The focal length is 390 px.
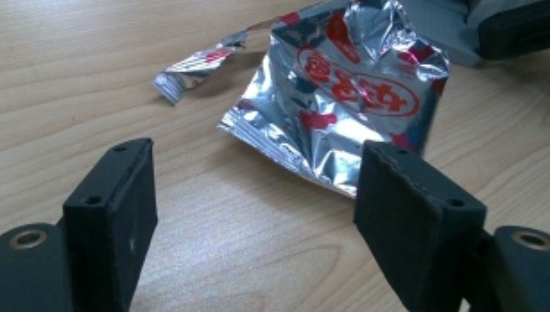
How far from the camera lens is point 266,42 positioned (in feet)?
0.760

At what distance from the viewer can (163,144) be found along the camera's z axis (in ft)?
0.542

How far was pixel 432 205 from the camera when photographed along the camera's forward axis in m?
0.079

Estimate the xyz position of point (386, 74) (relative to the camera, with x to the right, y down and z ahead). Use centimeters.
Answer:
(6.2, -4.6, 22.9)

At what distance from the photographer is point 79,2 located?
0.675ft

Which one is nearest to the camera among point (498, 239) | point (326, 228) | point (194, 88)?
point (498, 239)

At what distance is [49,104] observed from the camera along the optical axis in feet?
0.526

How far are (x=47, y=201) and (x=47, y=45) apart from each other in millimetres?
88

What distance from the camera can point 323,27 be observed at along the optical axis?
209 mm

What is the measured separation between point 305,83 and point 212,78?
0.157ft

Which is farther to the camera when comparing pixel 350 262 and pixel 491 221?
pixel 491 221

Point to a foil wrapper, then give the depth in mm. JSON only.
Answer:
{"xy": [341, 94], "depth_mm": 197}

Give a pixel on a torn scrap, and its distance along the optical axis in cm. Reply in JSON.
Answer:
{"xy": [199, 65], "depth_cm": 18.5}

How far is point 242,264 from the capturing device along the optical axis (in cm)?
14.3

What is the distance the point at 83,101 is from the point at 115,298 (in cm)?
11.9

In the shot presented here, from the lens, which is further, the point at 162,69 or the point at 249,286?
the point at 162,69

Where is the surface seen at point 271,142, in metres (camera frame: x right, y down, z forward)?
(-0.002, -0.006, 0.163)

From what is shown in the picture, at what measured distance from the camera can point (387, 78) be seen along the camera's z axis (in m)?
0.226

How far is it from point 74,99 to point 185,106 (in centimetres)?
5.0
